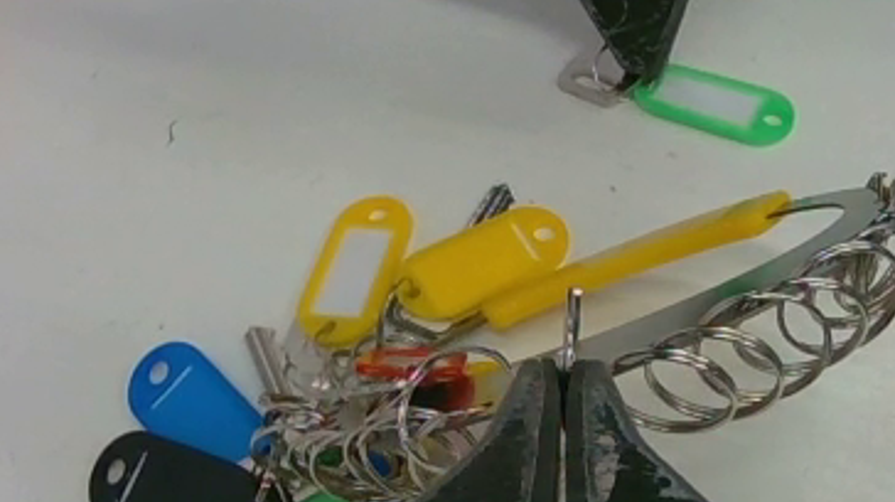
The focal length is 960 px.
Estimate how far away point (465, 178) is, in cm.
27.4
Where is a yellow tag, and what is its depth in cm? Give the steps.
Position in the image: (512, 247)
Opposite edges: (402, 304), (564, 222)
Size in the image = √((564 − 402)² + (304 − 222)²) = 182 px
Real size ≈ 4.8 cm
Depth = focal length × real size / size in the image = 960 × 4.8 / 182 = 25.3 cm
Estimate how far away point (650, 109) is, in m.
0.284
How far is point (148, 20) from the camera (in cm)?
32.2
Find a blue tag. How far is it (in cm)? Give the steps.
Position in the image: (185, 404)
Opposite edges: (165, 437), (225, 376)
Size in the image = √((225 − 165)² + (437 − 376)²) = 86 px
Real size ≈ 2.0 cm
Depth = focal length × real size / size in the image = 960 × 2.0 / 86 = 22.3 cm
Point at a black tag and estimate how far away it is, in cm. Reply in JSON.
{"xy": [180, 498], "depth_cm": 21.5}
